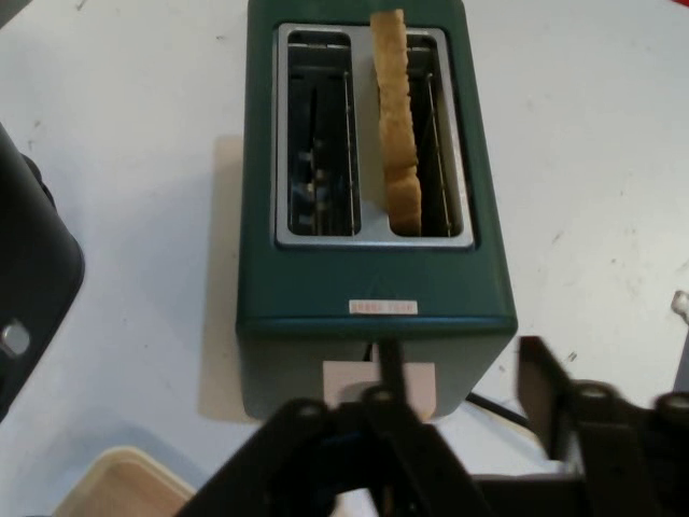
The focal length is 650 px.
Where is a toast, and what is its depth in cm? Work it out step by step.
Pixel: (395, 129)
Endpoints: (379, 125), (411, 122)
Span in pixels = √((411 - 379)² + (125 - 122)²) = 32 px
Actual span ≈ 1.4 cm
Distance from the camera = focal length × actual span / span in pixels = 650 × 1.4 / 32 = 28.4 cm
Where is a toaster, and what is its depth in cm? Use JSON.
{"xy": [366, 290], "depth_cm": 28.9}
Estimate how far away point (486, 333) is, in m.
0.291
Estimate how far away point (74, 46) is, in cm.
55.4
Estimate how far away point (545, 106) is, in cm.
56.4
